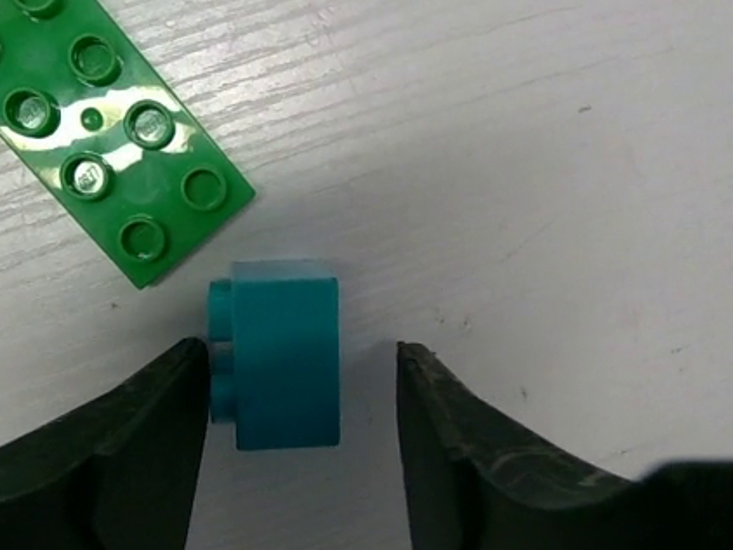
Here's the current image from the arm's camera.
Between point x=596, y=318 and point x=249, y=66, the greater distance from the camera belongs to point x=596, y=318.
Between point x=525, y=243 and point x=285, y=347, the greater distance from the camera belongs to point x=525, y=243.
Between point x=653, y=309 and point x=228, y=228, the greater distance from the camera belongs to point x=653, y=309.
The 3D distance between point x=653, y=309 and point x=508, y=124 comes to 5.9 centimetres.
